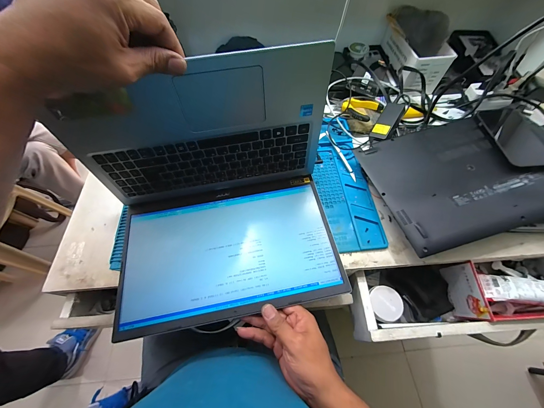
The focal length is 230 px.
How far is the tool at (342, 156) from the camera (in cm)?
48.2
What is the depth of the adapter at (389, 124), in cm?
49.5
